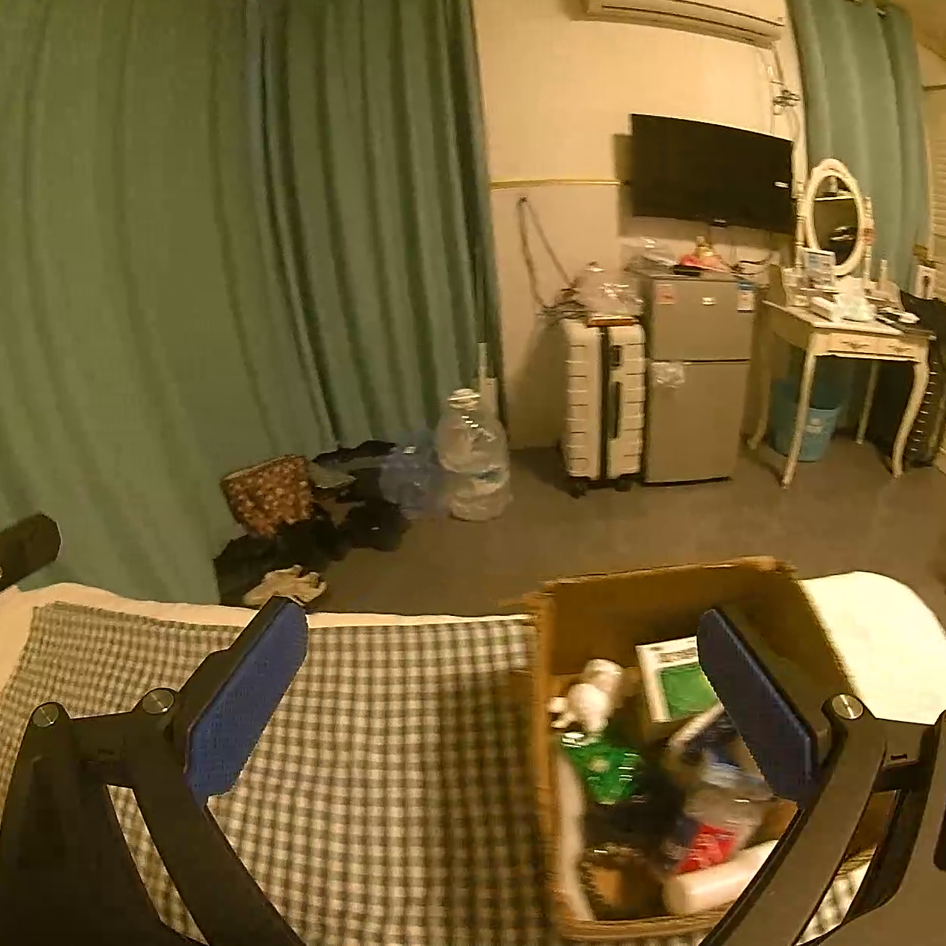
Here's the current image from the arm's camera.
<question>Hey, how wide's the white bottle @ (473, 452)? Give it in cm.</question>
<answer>~23.1 cm</answer>
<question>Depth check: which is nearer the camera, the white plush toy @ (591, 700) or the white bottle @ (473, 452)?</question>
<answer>the white plush toy</answer>
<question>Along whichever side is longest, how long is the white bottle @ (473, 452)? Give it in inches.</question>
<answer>~18.3 in</answer>
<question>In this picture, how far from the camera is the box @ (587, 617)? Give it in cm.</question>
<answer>~38.1 cm</answer>
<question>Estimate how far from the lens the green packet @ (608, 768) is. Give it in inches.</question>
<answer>~12.9 in</answer>
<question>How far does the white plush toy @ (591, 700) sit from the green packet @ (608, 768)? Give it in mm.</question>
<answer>~68 mm</answer>
